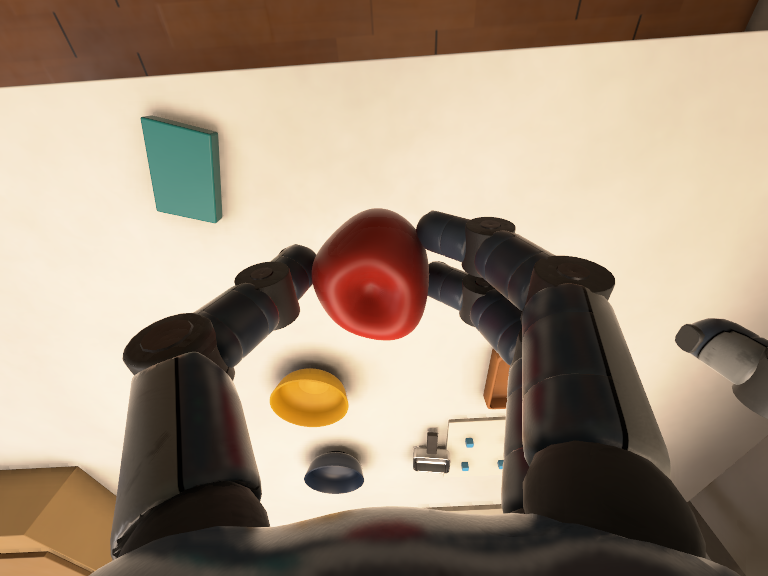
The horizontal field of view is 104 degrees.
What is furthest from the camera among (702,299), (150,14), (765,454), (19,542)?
(765,454)

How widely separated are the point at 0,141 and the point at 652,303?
777mm

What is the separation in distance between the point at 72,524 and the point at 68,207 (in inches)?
28.06

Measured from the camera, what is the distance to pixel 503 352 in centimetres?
9.6

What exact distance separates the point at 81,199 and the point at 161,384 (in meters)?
0.400

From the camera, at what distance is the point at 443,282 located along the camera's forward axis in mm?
121

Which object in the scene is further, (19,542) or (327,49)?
(327,49)

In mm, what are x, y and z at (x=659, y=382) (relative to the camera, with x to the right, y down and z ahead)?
(476, 163, 521)

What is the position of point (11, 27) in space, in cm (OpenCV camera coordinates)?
(-97.0, -67.9, 78.4)

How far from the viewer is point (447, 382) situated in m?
0.510

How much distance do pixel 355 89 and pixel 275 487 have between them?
82.2 cm

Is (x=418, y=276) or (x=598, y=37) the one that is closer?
(x=418, y=276)

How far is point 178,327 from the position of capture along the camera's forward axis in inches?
3.15

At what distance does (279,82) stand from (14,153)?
279 mm

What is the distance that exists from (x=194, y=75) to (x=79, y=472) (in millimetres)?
844

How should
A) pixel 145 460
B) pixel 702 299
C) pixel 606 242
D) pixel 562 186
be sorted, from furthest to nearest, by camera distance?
pixel 702 299
pixel 606 242
pixel 562 186
pixel 145 460

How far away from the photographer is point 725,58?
0.267m

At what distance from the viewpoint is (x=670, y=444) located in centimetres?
63.8

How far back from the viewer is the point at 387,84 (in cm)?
27.3

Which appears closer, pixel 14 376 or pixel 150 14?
pixel 14 376

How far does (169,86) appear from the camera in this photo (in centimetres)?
27.0

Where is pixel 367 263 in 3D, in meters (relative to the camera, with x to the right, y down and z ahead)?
(-0.006, -0.008, 0.101)

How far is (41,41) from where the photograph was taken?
2.629 ft
